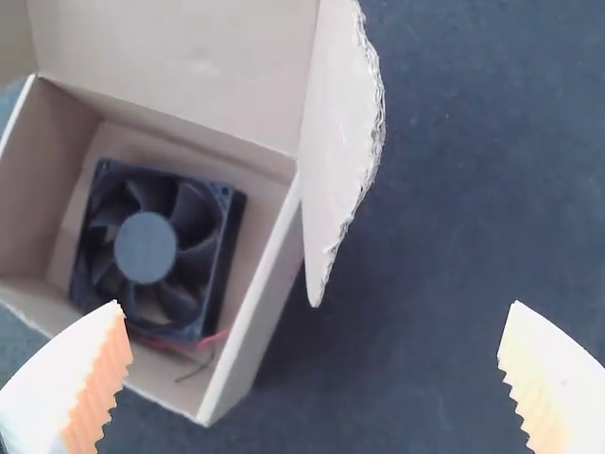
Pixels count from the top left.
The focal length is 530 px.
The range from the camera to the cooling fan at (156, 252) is 288 millimeters.
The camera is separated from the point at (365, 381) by 297 millimeters.
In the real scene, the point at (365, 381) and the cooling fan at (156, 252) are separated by 143 millimeters, point to point.
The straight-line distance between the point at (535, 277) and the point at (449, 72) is 141 millimeters.
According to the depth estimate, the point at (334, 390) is 298 millimeters from the camera.
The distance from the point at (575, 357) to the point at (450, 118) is 231 millimeters.
